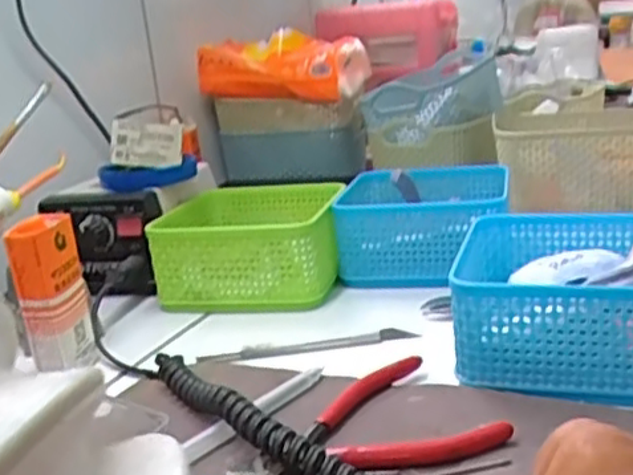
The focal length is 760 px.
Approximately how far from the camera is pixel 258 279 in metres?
0.541

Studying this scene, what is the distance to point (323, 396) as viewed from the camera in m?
0.422

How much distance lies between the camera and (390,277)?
0.560 meters

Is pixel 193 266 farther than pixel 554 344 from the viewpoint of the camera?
Yes

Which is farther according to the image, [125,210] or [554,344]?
[125,210]

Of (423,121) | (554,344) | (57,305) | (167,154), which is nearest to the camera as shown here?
(554,344)

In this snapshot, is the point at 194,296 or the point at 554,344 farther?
the point at 194,296

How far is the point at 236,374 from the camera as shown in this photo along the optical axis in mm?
462

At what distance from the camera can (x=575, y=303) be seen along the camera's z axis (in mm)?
365

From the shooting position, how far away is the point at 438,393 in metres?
0.399

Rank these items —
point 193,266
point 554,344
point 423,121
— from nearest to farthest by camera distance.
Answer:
1. point 554,344
2. point 193,266
3. point 423,121

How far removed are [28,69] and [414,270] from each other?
1.163ft

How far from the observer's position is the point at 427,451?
0.342m

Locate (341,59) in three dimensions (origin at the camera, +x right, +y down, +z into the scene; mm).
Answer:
(26, -182, 779)

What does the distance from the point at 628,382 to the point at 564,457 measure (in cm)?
22.3

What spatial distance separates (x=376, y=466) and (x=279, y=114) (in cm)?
60.4

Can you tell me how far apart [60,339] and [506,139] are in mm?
417

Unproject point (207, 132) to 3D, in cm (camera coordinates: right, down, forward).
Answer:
(-12.0, -11.7, 85.1)

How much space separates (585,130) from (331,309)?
0.935ft

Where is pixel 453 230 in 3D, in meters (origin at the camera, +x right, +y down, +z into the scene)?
(0.097, -0.005, 0.541)

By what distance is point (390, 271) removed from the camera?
560 mm

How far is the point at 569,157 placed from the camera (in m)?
0.664

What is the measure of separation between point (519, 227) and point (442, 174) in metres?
0.162
